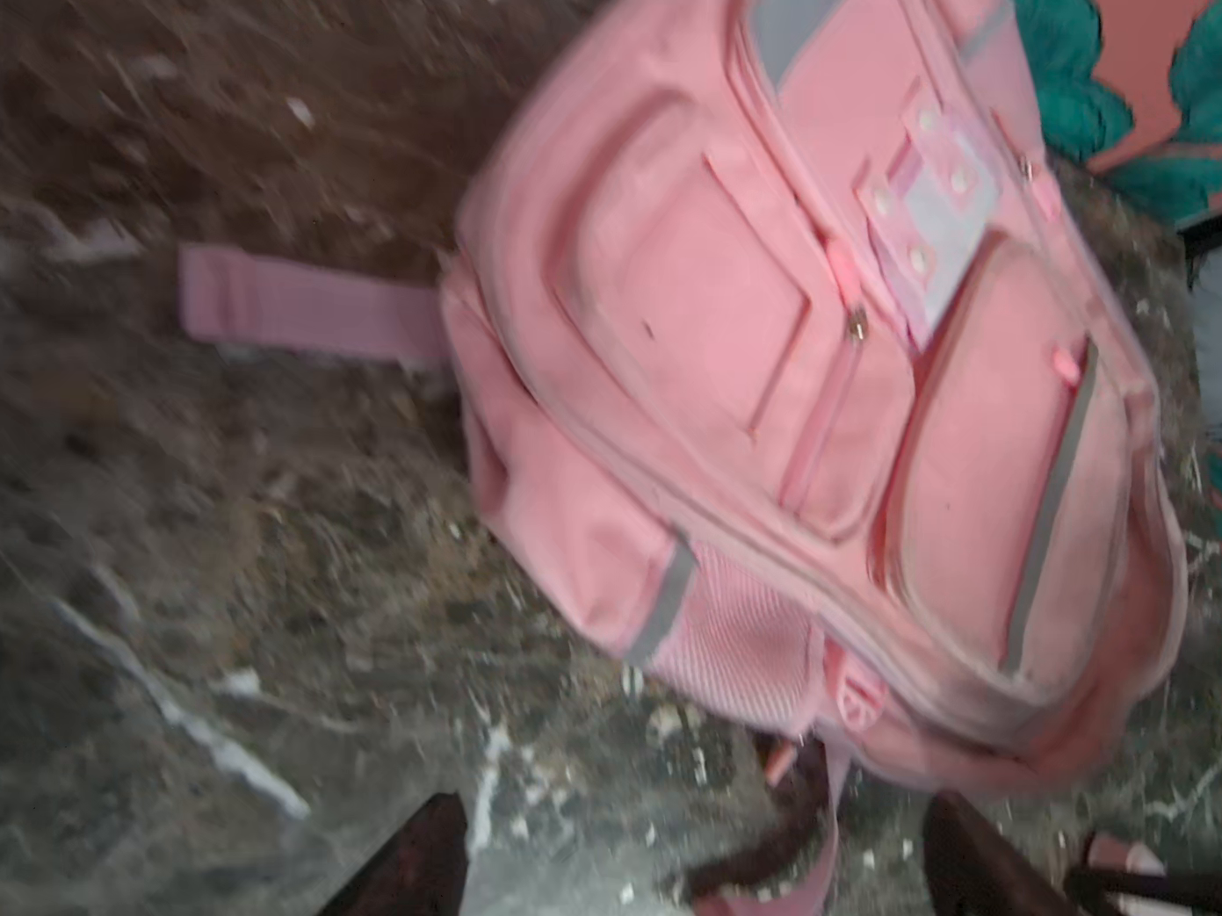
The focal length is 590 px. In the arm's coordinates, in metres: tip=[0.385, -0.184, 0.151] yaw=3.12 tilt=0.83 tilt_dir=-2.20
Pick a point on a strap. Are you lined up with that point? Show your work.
Strap: pixel (252, 300)
Spot straight below the gripper: (478, 706)
Error right in the image ≈ -0.077 m
Error up in the image ≈ 0.120 m
Image right, in the arm's axes = (cos(yaw), sin(yaw)) = (cos(3.12), sin(3.12)) = (-1.000, 0.022)
Image up, in the arm's axes = (-sin(yaw), cos(yaw)) = (-0.022, -1.000)
Move = error right * image right + error up * image up = -0.077 * (-1.000, 0.022) + 0.120 * (-0.022, -1.000) = (0.074, -0.122) m
New position = tip + move = (0.385, -0.184) + (0.074, -0.122) = (0.459, -0.306) m
Distance to move = sqrt(0.074^2 + (-0.122)^2) = 0.143 m
Lined up (within 0.02 m)? 0.143 >= 0.02, so no
